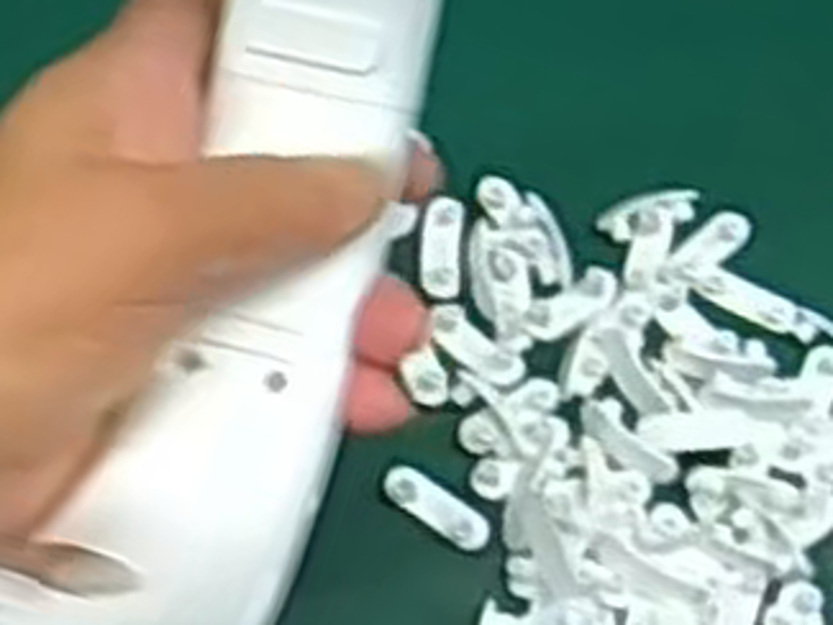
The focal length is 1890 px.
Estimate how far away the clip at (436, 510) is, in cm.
46.6
